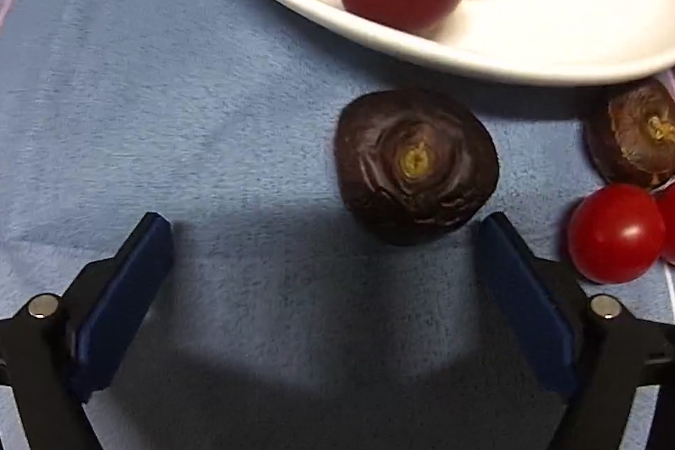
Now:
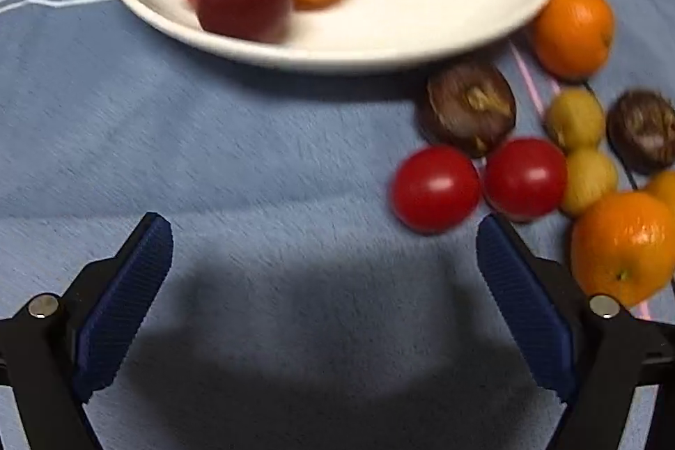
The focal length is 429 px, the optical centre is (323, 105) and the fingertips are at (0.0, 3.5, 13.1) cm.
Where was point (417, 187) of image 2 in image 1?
[604, 232]
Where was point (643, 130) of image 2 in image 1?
out of view
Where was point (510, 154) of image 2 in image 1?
out of view
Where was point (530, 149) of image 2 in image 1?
out of view
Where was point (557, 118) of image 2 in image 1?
out of view
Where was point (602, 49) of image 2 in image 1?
out of view
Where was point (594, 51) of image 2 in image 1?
out of view
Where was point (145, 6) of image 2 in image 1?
out of view
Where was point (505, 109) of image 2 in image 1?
out of view
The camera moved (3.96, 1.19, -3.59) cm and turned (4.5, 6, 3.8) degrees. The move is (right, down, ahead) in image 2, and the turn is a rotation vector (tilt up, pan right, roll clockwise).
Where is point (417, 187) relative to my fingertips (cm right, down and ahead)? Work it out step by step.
Same point in image 1: (604, 232)
Lens distortion: too large to triangulate
Estimated depth ≈ 13.2 cm
Right of the camera = (x - centre x) · depth / focal length = (417 - 323) · 13.2 / 429 = 2.9 cm
Down from the camera = (y - centre y) · depth / focal length = (187 - 105) · 13.2 / 429 = 2.5 cm
From the fingertips = (right, down, depth) - fingertips = (2.9, 2.5, 13.2) - (0.0, 3.5, 13.1) = (2.9, -1.0, 0.1) cm
Would closing now pinch that exact spot? maybe
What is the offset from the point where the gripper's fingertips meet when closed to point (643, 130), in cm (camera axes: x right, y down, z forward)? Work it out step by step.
Same point in image 1: out of view, so can't triangulate
Estimated depth ≈ 15.0 cm
Right of the camera ≈ 14.1 cm
Down from the camera ≈ 1.1 cm
From the fingertips = (right, down, depth) - fingertips = (14.1, 1.1, 15.0) - (0.0, 3.5, 13.1) = (14.1, -2.4, 1.9) cm
Would closing now pinch that exact spot? no
